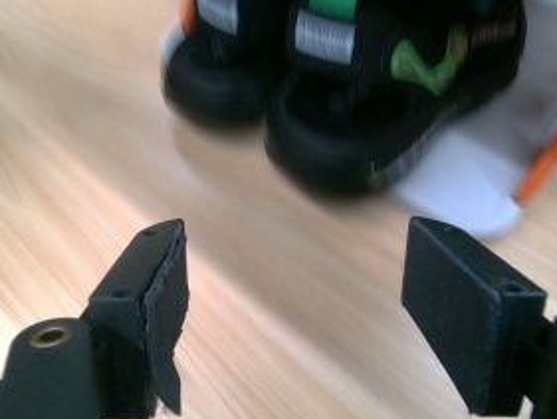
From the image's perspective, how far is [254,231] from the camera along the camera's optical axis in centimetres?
22.7

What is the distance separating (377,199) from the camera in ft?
0.773

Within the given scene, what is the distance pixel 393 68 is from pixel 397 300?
10.8 centimetres

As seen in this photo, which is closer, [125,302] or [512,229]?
[125,302]

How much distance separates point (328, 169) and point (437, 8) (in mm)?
91

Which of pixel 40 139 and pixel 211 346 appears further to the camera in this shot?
pixel 40 139

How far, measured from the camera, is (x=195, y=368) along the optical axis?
0.629 ft

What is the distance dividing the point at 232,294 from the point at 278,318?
0.99 inches

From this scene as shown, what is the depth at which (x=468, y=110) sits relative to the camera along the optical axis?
0.252 m

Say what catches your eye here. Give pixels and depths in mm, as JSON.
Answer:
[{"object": "black shoes", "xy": [377, 90], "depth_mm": 225}]

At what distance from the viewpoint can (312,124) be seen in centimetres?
21.6

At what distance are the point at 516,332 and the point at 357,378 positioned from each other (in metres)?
0.131

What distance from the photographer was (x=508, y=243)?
223mm

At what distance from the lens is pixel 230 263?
0.218 m

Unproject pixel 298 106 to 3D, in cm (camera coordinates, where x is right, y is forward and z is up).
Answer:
(1.0, 22.3, 5.3)

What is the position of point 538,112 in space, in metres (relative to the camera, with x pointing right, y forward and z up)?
(0.152, 0.258, 0.057)

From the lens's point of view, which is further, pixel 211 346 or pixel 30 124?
pixel 30 124

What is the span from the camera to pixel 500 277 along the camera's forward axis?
0.074 meters
